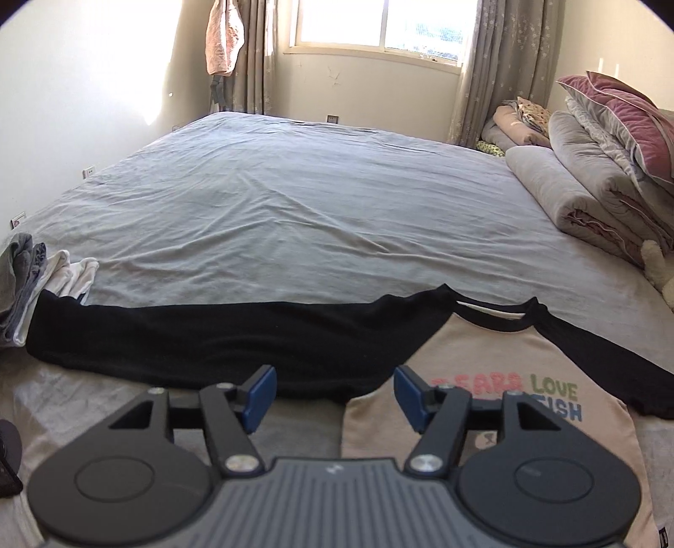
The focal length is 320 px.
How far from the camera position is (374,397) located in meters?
0.277

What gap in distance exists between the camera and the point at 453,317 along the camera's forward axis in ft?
1.224

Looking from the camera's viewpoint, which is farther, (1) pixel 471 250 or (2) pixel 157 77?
(2) pixel 157 77

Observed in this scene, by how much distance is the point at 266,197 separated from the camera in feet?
1.995

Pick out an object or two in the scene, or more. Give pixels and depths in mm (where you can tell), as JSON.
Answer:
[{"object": "beige shirt", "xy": [497, 350], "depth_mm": 341}, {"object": "grey bed", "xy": [294, 210], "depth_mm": 569}, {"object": "window", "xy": [379, 25]}]

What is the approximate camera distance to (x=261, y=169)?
0.749m

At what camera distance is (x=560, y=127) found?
81.4 centimetres

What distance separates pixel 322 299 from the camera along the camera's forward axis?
0.391 m

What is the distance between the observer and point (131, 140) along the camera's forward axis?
1458 mm

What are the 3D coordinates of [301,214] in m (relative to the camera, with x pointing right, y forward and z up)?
(-0.060, 0.556, 0.150)

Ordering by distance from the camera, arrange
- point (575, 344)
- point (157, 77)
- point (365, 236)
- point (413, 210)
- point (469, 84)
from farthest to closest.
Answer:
point (469, 84)
point (157, 77)
point (413, 210)
point (365, 236)
point (575, 344)

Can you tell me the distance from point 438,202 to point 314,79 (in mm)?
2014

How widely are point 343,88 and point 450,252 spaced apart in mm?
2159

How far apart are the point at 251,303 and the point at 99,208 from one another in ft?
1.688

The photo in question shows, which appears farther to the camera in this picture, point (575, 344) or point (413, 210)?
point (413, 210)

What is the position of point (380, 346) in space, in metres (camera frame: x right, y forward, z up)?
(0.048, 0.331, -0.051)

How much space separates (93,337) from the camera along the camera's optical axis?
0.287m

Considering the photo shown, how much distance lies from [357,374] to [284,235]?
0.936 feet
